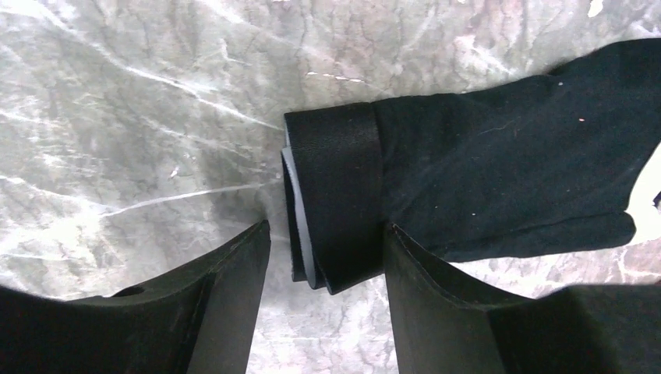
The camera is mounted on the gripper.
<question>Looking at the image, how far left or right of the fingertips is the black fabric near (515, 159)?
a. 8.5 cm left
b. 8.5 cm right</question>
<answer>b.</answer>
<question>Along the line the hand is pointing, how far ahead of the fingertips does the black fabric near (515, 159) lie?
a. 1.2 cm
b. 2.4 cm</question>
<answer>b.</answer>
